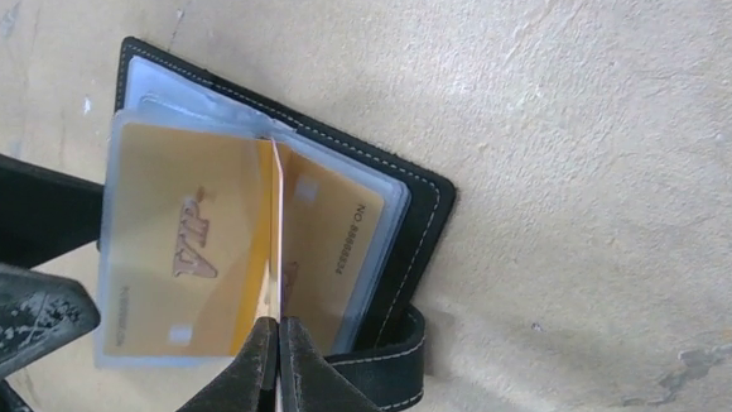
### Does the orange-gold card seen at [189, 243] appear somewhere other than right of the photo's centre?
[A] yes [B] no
A

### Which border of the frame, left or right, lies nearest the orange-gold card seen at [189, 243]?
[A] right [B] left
B

